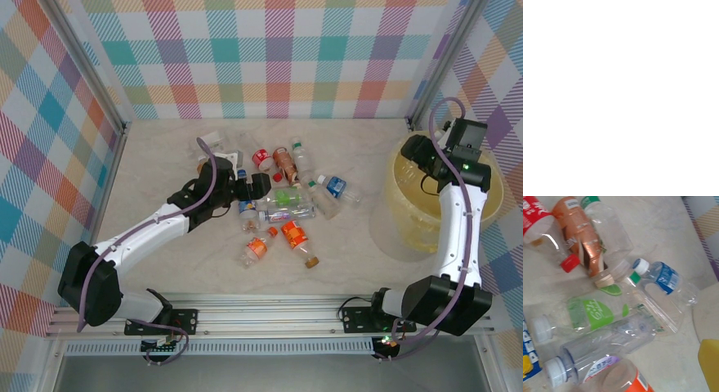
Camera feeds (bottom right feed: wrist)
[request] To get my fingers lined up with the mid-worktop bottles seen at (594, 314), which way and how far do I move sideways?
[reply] left by 1.5 cm
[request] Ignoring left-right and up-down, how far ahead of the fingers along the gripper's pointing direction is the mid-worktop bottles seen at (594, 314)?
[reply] ~13.7 cm
